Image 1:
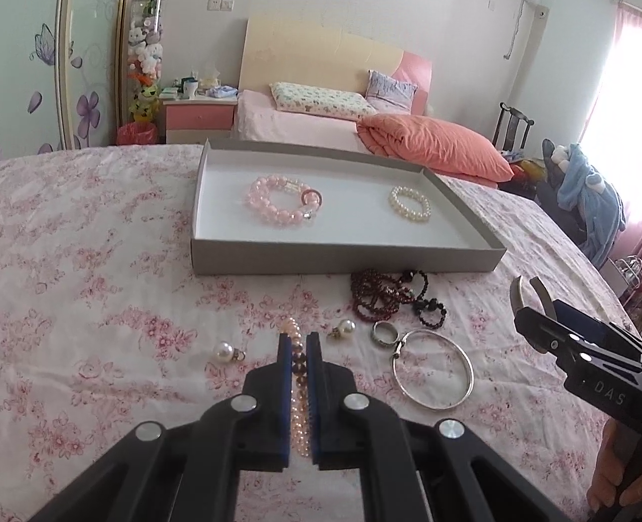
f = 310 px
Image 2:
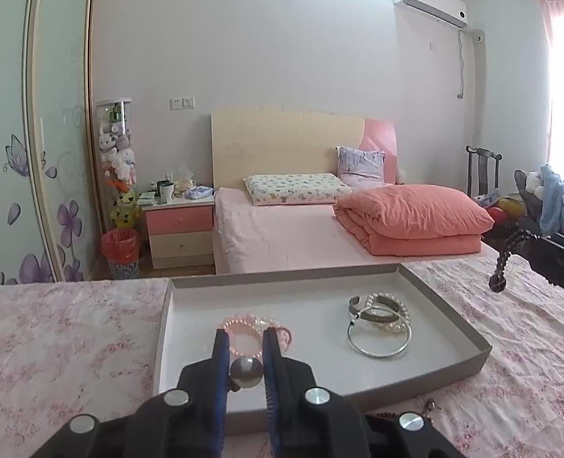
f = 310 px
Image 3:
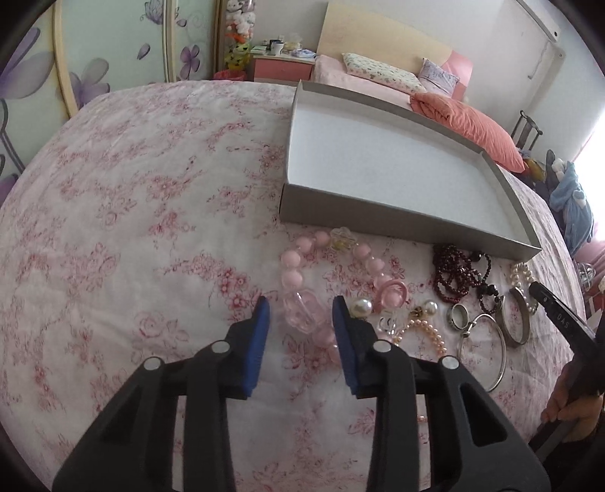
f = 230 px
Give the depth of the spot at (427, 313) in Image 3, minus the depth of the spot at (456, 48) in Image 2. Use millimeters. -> -2217 mm
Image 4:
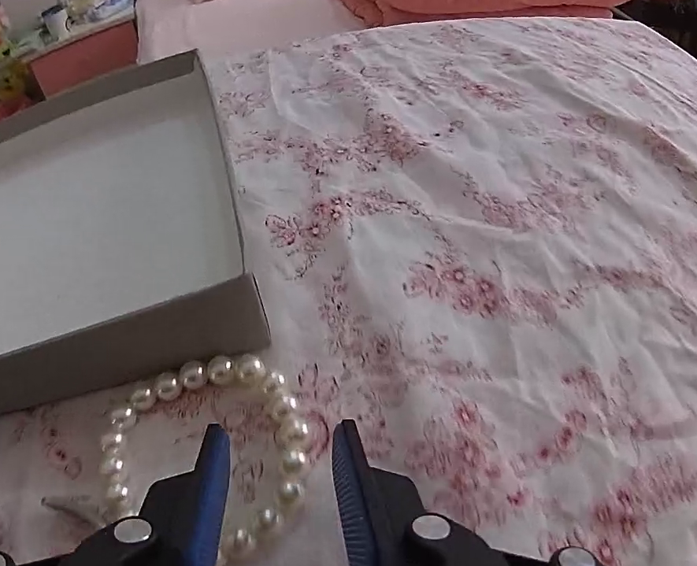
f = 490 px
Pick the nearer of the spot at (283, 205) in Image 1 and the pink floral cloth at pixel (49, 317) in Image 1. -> the pink floral cloth at pixel (49, 317) in Image 1
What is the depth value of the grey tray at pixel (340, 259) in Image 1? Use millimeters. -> approx. 246 mm
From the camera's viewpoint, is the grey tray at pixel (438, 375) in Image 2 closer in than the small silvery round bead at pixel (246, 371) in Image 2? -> no
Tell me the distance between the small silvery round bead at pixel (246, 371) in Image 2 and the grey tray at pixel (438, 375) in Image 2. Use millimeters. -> approx. 211 mm
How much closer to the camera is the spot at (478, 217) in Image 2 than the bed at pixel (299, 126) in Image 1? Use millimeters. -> 221 mm
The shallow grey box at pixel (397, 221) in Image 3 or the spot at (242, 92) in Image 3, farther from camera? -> the spot at (242, 92) in Image 3
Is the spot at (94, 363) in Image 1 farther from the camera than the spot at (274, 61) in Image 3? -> no
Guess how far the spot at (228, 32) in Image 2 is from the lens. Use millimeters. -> approx. 1897 mm
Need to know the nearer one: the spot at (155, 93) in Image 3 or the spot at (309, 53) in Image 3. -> the spot at (155, 93) in Image 3
